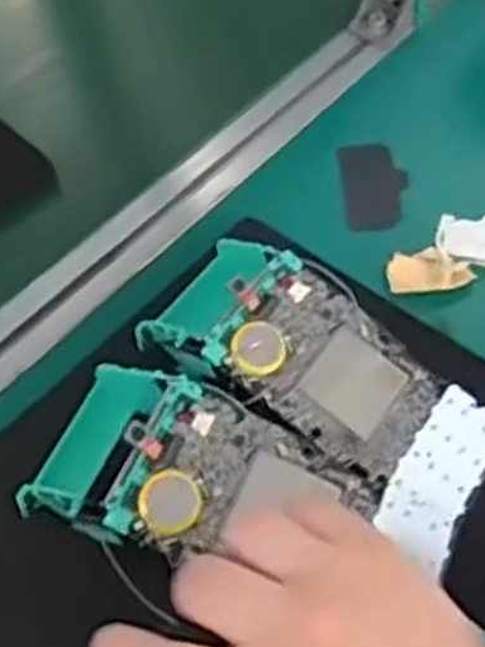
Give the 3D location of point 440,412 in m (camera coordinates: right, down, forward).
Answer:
(0.093, 0.041, 0.436)

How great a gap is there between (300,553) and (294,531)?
0.01 m

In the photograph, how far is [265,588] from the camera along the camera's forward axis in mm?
320

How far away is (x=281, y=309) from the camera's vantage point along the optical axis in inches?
17.36

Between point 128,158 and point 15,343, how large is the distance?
23.3 centimetres

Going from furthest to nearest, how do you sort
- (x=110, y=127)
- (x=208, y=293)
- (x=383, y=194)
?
(x=110, y=127) > (x=383, y=194) > (x=208, y=293)

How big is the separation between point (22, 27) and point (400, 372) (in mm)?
479

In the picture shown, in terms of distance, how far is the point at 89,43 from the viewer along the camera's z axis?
71.5cm

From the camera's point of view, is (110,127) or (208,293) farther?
(110,127)

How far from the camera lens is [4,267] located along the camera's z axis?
589 millimetres

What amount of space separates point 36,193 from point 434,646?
0.38 metres

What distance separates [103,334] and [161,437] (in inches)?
4.07

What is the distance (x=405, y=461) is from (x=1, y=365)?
21.4 cm

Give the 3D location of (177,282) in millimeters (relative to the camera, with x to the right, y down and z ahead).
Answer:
(-34, -23, 510)

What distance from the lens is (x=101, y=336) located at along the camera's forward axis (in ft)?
1.61

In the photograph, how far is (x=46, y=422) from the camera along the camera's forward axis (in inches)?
17.92

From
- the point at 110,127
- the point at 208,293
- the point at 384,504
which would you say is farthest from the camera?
the point at 110,127

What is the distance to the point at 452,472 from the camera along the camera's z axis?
1.397 feet

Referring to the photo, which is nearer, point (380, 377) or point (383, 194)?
point (380, 377)

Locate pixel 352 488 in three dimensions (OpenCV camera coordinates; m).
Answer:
(0.048, 0.070, 0.412)

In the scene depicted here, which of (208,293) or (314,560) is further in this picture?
(208,293)

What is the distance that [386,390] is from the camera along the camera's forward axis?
0.44 meters

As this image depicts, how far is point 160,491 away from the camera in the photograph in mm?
395
